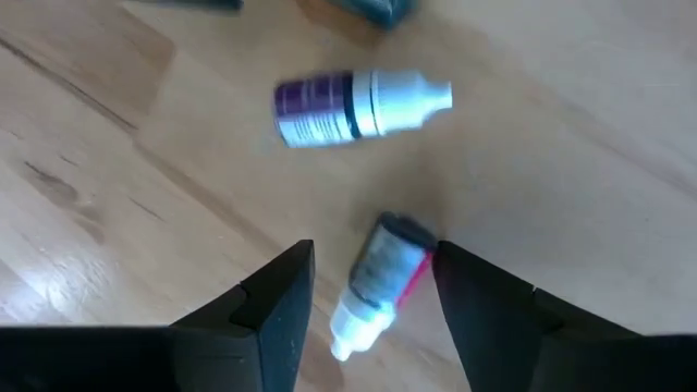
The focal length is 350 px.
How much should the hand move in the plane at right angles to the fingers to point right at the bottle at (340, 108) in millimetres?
13 mm left and 47 mm up

